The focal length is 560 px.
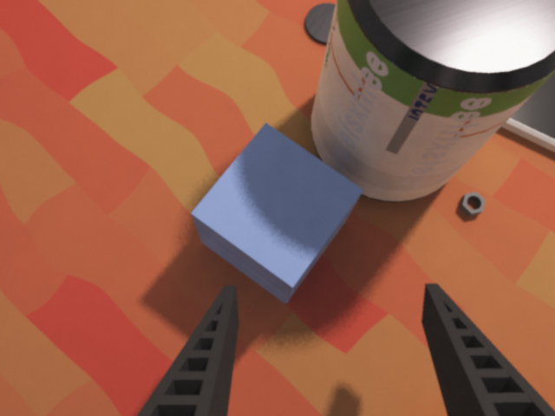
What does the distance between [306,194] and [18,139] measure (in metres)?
0.141

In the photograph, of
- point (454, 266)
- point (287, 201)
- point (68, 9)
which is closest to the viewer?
point (287, 201)

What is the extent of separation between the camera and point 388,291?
0.245m

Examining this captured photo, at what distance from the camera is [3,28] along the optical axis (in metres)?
0.276

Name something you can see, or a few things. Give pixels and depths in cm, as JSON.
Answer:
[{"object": "can", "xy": [430, 84], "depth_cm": 15.7}, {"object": "nut", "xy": [476, 199], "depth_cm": 25.7}, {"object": "coin", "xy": [320, 22], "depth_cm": 28.2}, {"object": "block", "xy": [275, 211], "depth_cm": 20.6}]

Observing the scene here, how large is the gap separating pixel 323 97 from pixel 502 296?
11.9cm

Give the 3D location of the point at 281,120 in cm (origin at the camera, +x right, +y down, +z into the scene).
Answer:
(0.2, -4.1, 26.7)

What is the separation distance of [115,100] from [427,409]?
0.196m

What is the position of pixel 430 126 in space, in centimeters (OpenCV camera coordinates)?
(4.9, -2.6, 17.9)

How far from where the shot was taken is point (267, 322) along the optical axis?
239 millimetres

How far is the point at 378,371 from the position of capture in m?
0.235

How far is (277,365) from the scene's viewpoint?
23.4 centimetres

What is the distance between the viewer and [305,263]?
0.201 metres

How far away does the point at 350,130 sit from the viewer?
20.8 cm

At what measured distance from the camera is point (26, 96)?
266mm

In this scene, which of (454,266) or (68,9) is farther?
(68,9)

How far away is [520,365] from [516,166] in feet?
0.301

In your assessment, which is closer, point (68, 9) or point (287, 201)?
point (287, 201)
